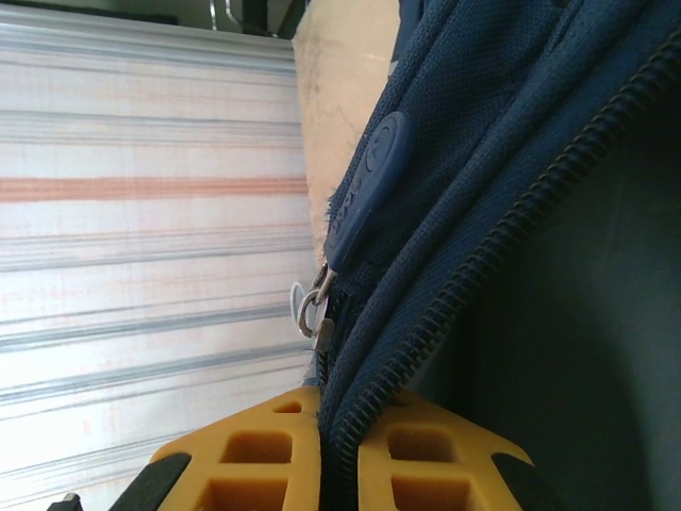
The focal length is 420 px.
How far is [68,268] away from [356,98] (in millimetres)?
491

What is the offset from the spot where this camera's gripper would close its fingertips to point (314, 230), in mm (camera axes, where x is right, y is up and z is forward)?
(-41, 72, 625)

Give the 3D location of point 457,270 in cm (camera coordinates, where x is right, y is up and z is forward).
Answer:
(1.8, -0.3, 6.4)

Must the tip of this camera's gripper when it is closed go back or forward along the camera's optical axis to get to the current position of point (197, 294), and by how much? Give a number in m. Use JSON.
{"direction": "forward", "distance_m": 0.602}

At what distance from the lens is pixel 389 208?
0.075 meters

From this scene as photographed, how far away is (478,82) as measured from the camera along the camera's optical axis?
69 mm

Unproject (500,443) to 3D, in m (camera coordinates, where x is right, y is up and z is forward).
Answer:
(0.026, -0.030, 0.066)

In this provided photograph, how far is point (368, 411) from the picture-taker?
67 millimetres

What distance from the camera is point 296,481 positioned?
0.057 meters

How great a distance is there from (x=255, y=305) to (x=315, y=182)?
0.235m

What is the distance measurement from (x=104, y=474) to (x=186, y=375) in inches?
7.03

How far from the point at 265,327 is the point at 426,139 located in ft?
2.276

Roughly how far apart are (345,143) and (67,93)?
0.442m

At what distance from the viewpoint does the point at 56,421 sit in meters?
0.605

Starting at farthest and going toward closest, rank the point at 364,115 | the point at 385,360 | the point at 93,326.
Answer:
1. the point at 93,326
2. the point at 364,115
3. the point at 385,360

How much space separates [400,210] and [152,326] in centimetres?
67.8

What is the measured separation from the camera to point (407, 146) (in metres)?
0.071

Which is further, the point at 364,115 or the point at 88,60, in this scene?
the point at 88,60

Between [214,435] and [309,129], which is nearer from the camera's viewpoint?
[214,435]

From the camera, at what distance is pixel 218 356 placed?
0.702 metres

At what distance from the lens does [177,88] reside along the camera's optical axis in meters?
0.705

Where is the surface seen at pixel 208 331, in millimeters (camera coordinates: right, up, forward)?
(-217, -131, 698)

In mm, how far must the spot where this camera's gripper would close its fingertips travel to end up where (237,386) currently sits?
668

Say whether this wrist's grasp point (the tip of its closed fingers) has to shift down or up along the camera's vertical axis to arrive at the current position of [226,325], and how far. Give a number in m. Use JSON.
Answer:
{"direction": "down", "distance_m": 0.089}

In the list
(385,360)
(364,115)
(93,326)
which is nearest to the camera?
(385,360)

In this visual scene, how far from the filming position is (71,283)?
2.053 ft

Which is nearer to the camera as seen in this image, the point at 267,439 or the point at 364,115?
the point at 267,439
